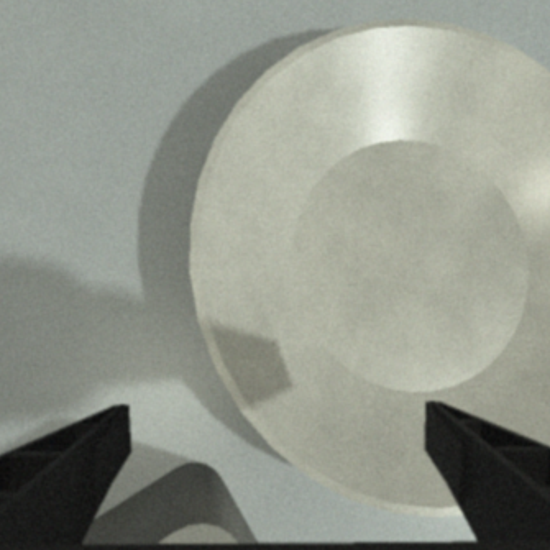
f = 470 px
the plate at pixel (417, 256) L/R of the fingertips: right
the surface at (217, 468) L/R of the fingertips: left
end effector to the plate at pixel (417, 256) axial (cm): 6.9
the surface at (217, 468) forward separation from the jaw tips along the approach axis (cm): 3.9
